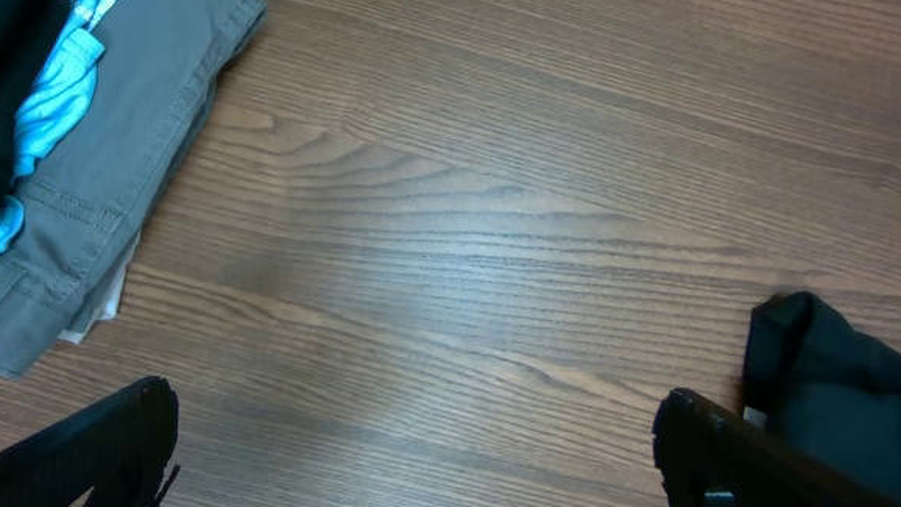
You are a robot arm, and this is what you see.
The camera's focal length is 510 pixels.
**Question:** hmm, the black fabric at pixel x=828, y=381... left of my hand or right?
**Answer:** right

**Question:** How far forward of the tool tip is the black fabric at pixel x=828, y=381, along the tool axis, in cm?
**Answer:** 20.0

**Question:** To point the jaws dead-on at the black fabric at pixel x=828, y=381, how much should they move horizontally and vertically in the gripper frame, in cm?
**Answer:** 28.8 to the right / 18.0 down

